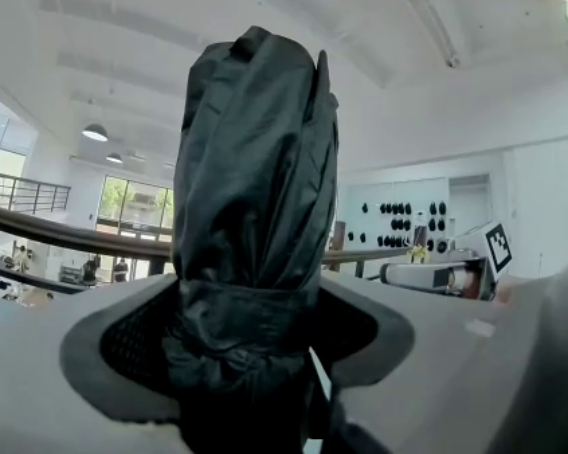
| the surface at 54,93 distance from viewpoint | 1.87 metres |
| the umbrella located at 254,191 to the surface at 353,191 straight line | 5.70 metres |
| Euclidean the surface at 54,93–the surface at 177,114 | 3.02 metres |
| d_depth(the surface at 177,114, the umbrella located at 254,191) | 3.85 metres |
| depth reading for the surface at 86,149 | 3.86 metres |
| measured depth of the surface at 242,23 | 1.87 metres |
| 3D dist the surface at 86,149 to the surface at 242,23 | 5.73 metres |
